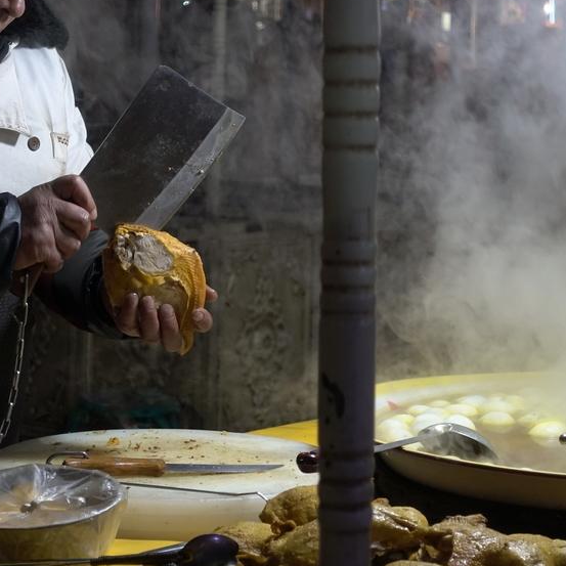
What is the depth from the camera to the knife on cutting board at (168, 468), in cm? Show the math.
Opposite edges: (61, 461), (270, 471)
True size across the line of sight ≈ 33.5 cm
Size in the image = sqrt((270 - 61)^2 + (471 - 461)^2) = 209 px
Focal length ≈ 1300 px
Depth = focal length * true size / size in the image = 1300 * 33.5 / 209 = 208.4 cm
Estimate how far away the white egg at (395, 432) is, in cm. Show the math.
Opposite edges: (375, 437), (411, 429)
True size across the line of sight ≈ 6.2 cm
Size in the image = sqrt((411 - 375)^2 + (437 - 429)^2) = 37 px
Depth = focal length * true size / size in the image = 1300 * 6.2 / 37 = 217.8 cm
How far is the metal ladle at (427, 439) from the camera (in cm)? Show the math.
Opposite edges: (296, 455), (487, 440)
True size across the line of sight ≈ 29.4 cm
Size in the image = sqrt((487 - 296)^2 + (455 - 440)^2) = 192 px
Depth = focal length * true size / size in the image = 1300 * 29.4 / 192 = 199.1 cm
